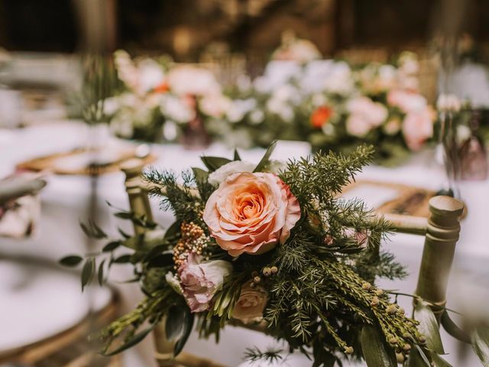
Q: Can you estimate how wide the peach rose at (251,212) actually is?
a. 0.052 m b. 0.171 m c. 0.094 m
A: c. 0.094 m
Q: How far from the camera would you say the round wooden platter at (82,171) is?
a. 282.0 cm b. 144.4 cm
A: b. 144.4 cm
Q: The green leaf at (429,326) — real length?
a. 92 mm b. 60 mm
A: b. 60 mm
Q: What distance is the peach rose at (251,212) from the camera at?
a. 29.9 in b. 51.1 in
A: a. 29.9 in
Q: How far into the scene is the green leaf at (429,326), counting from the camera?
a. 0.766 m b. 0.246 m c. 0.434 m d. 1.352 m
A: a. 0.766 m
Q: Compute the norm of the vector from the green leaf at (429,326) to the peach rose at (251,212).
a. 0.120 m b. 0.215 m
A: b. 0.215 m
